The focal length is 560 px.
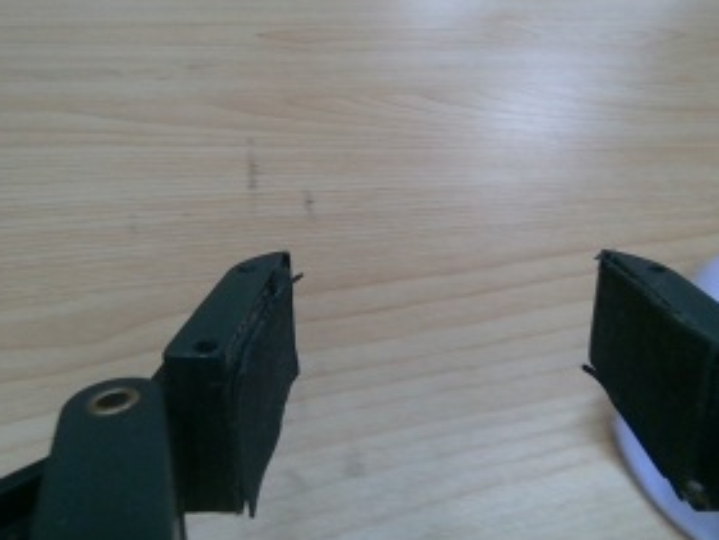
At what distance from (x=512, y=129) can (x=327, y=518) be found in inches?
7.25

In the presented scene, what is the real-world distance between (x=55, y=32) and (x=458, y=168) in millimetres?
198

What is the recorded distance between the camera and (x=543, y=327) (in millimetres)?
189

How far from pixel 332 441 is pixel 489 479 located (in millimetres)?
46

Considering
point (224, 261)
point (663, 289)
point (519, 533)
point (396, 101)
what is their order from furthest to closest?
point (396, 101), point (224, 261), point (519, 533), point (663, 289)

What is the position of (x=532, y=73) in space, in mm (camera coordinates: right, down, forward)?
(90, -102, 282)

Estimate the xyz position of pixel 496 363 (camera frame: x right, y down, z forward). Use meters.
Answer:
(0.045, 0.030, 0.179)

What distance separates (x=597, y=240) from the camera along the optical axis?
0.216m

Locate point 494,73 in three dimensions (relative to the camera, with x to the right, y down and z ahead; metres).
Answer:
(0.069, -0.100, 0.278)

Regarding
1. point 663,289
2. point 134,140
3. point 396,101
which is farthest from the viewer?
point 396,101

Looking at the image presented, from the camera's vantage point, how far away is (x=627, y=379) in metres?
0.089

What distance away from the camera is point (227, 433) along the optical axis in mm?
72

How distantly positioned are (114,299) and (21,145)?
3.36 inches

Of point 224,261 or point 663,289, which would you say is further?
point 224,261

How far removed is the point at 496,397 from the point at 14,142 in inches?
7.94

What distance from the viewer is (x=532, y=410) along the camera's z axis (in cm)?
17.1

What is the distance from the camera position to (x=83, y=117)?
231 millimetres

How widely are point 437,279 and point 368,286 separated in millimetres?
25

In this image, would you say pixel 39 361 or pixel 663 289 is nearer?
pixel 663 289

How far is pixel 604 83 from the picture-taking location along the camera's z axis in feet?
0.929

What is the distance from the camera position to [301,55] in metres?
0.272

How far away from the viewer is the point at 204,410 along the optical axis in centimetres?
7.2

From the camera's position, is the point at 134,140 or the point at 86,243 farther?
the point at 134,140
